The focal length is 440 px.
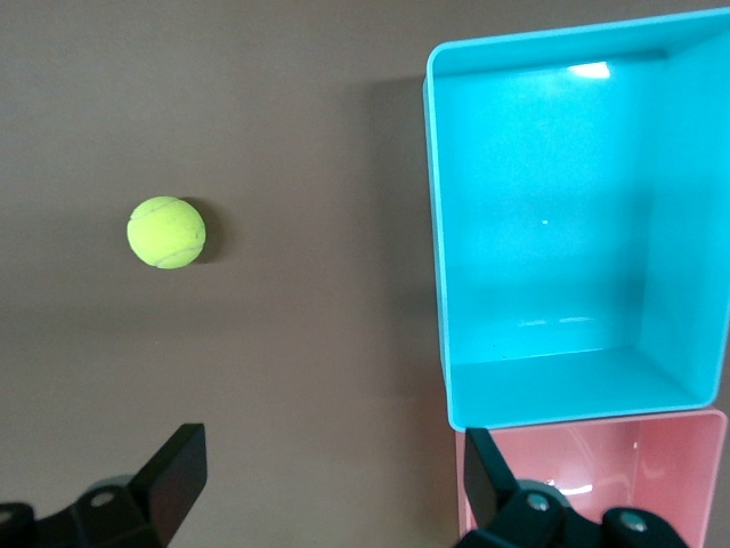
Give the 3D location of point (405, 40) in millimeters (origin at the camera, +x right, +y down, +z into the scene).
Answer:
(34, -214, 399)

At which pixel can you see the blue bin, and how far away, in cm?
(572, 230), 45.1 cm

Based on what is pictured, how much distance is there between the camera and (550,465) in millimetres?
532

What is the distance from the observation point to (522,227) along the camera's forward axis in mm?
450

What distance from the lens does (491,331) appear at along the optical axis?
483 millimetres

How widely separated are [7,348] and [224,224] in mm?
288

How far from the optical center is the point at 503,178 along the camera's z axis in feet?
1.430

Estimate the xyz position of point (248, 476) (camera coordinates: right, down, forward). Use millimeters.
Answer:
(-147, 246, 537)

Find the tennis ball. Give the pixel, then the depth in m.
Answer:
(168, 232), 0.396 m

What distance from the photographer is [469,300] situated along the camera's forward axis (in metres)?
0.472

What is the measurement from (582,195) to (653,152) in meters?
0.077

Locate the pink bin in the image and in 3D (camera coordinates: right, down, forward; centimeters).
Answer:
[593,467], at (27.5, 23.4, 53.3)

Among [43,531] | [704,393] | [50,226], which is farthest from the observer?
[50,226]

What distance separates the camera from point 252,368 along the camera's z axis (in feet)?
1.620

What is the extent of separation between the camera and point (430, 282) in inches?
18.38

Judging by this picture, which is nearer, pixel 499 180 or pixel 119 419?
pixel 499 180

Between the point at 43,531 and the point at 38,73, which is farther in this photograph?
the point at 38,73

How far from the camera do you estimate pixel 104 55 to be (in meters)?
0.399

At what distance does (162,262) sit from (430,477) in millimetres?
397

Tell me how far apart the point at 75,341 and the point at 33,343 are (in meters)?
0.047
